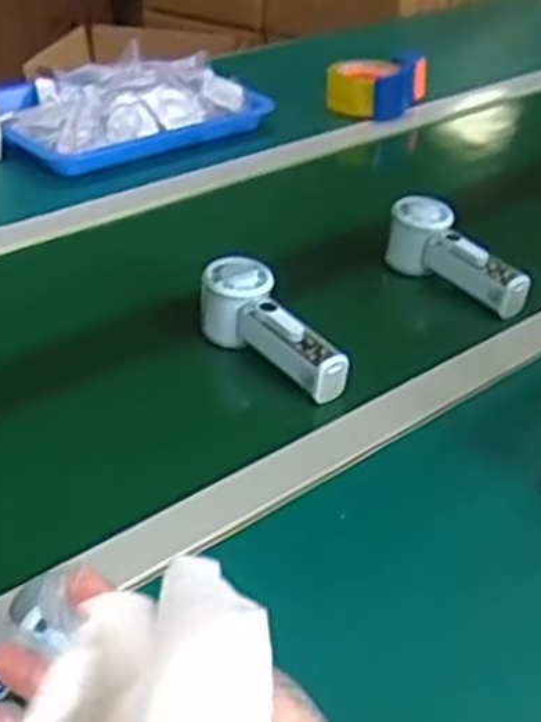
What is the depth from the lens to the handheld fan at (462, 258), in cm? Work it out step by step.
Edge pixels: (390, 222), (531, 285)
Physical size across the line of sight ≈ 14.4 cm
Size in pixels = √((531 - 390)² + (285 - 222)²) = 154 px
Focal length ≈ 970 px
Depth = focal length × physical size / size in pixels = 970 × 14.4 / 154 = 90.7 cm
